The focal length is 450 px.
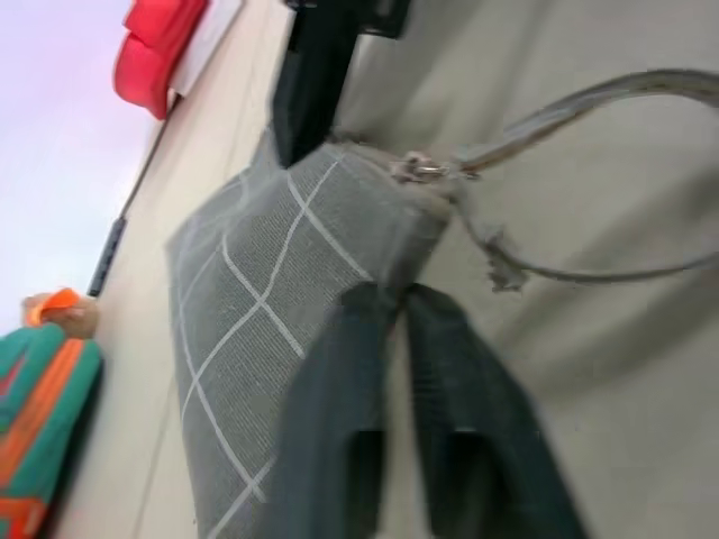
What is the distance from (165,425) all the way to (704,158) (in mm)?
268

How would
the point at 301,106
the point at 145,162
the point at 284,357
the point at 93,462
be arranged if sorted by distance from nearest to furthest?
the point at 284,357 → the point at 301,106 → the point at 93,462 → the point at 145,162

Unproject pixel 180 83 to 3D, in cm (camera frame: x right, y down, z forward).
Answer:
(-24.0, -25.5, 60.2)

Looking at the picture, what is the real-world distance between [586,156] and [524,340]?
46mm

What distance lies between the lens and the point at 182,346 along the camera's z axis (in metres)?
0.158

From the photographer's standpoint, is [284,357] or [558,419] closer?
[558,419]

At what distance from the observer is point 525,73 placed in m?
0.130

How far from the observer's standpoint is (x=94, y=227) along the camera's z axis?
0.653m

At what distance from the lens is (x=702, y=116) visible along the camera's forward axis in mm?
87

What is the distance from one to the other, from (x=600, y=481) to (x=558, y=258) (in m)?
0.046

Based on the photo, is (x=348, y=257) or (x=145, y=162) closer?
(x=348, y=257)

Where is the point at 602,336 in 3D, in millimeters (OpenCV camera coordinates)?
(50, 13, 88)

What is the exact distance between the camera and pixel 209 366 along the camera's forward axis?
13.9 cm

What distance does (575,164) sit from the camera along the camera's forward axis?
0.105 meters

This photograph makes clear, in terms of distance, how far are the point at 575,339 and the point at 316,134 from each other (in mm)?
122

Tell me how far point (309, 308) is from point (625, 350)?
0.243 ft

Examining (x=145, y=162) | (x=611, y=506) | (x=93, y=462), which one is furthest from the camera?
(x=145, y=162)

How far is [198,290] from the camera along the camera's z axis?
0.542 feet

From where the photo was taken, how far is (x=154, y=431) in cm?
26.2

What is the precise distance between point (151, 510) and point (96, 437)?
0.557ft

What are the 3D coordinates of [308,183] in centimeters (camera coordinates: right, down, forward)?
(-1.5, -2.8, 14.2)

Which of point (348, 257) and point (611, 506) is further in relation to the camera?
point (348, 257)

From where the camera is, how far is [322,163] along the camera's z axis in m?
0.139
